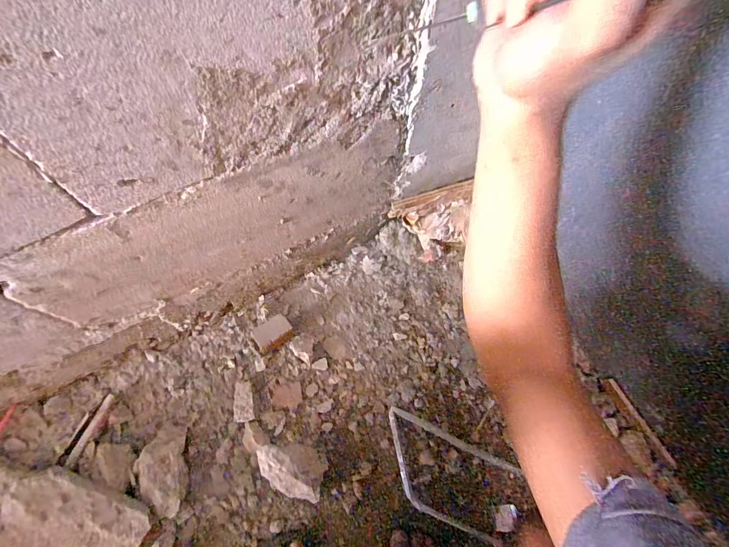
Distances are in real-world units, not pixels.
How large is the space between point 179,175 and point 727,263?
57.4 centimetres

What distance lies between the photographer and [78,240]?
346mm

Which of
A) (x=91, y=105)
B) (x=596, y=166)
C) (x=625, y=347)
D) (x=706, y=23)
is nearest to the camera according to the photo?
(x=91, y=105)

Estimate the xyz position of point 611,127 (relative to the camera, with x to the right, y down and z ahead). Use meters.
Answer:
(0.294, -0.175, 0.429)

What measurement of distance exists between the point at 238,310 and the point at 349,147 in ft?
1.31

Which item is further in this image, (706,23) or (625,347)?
(625,347)

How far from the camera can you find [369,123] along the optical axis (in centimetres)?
41.1

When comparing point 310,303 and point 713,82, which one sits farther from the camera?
point 310,303

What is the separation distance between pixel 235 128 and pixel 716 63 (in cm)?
43.5

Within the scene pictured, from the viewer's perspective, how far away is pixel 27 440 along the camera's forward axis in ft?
1.84

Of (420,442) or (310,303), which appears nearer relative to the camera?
(420,442)

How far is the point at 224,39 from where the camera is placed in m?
0.26

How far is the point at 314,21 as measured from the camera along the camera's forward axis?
282 millimetres

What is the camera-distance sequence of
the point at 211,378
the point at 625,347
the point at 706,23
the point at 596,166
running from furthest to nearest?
the point at 211,378 > the point at 625,347 > the point at 596,166 > the point at 706,23

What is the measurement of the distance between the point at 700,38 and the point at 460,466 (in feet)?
2.05

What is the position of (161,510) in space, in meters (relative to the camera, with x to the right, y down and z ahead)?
(-0.289, 0.337, 0.513)

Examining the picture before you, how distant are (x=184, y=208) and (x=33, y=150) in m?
0.13

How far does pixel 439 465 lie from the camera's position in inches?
23.91

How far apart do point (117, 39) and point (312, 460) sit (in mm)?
597

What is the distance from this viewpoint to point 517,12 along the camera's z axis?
17.0 centimetres

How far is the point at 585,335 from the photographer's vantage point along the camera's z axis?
638 millimetres

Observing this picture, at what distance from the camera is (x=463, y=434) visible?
0.62 m

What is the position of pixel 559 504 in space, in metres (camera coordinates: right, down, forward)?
(0.132, 0.157, 0.244)
